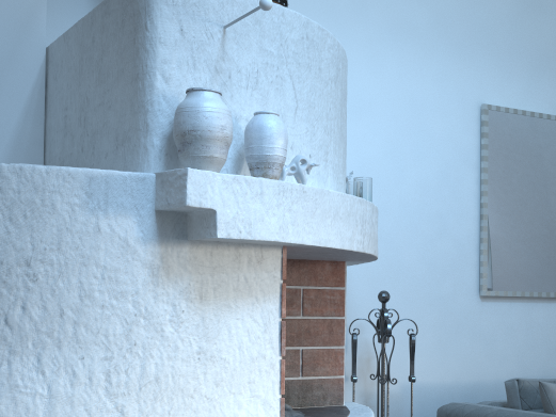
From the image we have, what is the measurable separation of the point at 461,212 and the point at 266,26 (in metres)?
2.46

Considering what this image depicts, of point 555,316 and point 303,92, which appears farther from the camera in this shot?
point 555,316

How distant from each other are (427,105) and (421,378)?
5.33 ft

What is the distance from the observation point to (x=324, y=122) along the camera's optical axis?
398 cm

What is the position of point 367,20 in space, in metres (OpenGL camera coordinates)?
(0.52, 1.07, -5.50)

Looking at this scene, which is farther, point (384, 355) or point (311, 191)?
point (384, 355)

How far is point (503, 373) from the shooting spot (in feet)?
18.9

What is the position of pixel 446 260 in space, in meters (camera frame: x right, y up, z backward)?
(1.01, -0.31, -5.63)

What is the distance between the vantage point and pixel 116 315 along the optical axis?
3.19m

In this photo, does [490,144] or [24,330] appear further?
[490,144]

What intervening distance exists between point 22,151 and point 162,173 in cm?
130

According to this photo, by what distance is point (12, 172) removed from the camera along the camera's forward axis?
3.15 metres

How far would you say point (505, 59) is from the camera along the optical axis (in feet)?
19.6

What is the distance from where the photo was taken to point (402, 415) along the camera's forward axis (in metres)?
5.39

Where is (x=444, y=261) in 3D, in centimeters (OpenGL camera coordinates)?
(100, -32, -562)

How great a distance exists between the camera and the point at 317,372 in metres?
4.50

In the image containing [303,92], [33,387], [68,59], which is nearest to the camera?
[33,387]

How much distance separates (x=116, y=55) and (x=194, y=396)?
1283 mm

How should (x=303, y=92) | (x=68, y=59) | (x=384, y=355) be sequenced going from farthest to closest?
(x=384, y=355) → (x=68, y=59) → (x=303, y=92)

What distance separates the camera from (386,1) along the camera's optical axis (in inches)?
219

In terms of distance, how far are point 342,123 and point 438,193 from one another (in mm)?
1588

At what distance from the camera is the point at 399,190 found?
5508mm

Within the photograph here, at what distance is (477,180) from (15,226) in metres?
3.39
